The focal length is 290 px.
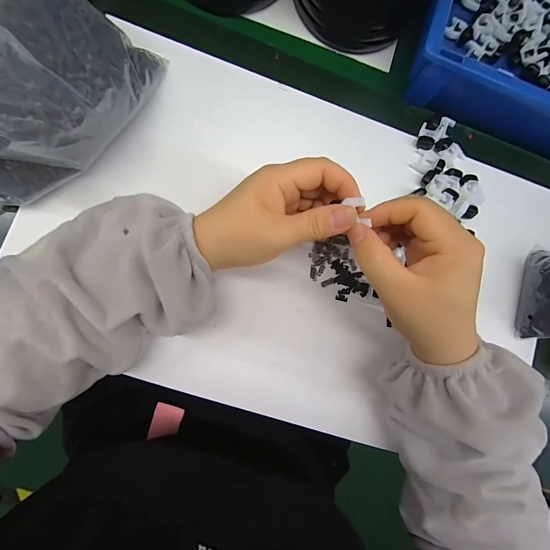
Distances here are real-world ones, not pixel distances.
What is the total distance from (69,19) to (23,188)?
12.5 cm

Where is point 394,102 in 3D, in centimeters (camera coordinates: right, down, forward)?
(12.9, -18.5, 31.0)

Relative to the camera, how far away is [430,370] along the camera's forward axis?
199 millimetres

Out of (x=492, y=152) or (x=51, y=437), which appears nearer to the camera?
(x=492, y=152)

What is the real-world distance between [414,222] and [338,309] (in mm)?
119

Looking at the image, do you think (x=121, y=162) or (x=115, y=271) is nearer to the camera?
(x=115, y=271)

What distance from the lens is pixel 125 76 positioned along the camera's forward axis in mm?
230

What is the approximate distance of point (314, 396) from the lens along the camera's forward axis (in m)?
0.270

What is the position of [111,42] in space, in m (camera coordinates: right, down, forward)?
(-0.126, -0.180, 0.224)

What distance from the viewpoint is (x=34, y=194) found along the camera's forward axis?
0.239 metres

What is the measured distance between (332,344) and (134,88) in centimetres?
28.0

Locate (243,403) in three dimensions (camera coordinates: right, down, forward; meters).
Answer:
(-0.029, 0.117, 0.265)

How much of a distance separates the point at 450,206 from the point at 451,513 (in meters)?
0.263

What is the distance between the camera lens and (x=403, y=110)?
0.308 m

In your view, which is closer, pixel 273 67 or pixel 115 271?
pixel 115 271

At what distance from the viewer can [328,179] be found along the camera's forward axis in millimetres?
197

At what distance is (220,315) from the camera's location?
264 millimetres

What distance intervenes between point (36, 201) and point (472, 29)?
478 millimetres

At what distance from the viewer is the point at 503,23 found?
0.320 meters

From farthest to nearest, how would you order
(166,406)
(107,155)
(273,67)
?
1. (166,406)
2. (273,67)
3. (107,155)

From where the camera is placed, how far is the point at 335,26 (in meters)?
0.305

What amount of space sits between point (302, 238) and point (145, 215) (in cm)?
10.4

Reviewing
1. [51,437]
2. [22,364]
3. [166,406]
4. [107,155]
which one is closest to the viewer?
[22,364]
